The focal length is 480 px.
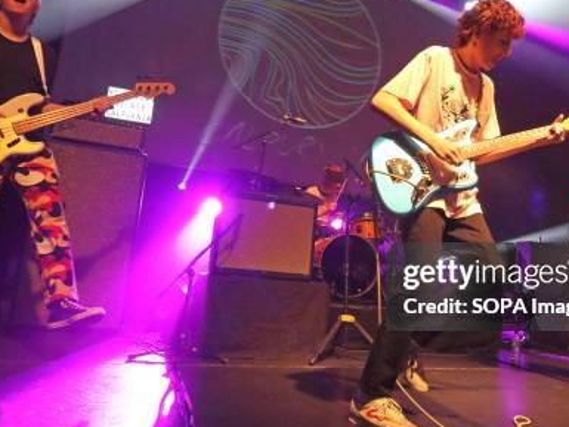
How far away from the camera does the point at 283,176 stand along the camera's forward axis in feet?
19.7

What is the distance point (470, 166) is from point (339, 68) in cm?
457

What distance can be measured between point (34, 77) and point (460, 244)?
2.84 metres

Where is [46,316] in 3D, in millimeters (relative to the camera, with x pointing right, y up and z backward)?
(-1719, -742, -3629)

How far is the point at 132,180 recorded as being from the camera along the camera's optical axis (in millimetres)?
3998

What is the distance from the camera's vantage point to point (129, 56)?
18.5ft

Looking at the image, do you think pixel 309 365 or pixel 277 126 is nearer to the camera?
pixel 309 365

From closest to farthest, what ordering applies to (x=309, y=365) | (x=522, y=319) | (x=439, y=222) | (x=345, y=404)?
1. (x=439, y=222)
2. (x=345, y=404)
3. (x=309, y=365)
4. (x=522, y=319)

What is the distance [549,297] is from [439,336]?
4.30 meters

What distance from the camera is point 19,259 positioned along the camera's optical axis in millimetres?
3677

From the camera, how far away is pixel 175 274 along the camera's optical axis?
17.6 ft

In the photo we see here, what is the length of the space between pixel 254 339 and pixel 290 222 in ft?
3.22

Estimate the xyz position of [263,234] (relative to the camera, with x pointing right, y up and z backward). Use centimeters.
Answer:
(-16, -16, -394)

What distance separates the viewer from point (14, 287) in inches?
144

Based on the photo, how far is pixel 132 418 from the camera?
207cm

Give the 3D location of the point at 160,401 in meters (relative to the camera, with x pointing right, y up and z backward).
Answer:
(-0.58, -0.88, -2.37)

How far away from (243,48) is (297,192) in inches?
89.1

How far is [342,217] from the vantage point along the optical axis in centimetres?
530

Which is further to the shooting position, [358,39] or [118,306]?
[358,39]

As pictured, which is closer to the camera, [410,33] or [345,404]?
[345,404]

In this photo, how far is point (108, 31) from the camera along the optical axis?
5604mm

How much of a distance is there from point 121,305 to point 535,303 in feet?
14.8

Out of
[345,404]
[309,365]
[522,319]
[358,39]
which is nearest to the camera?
[345,404]
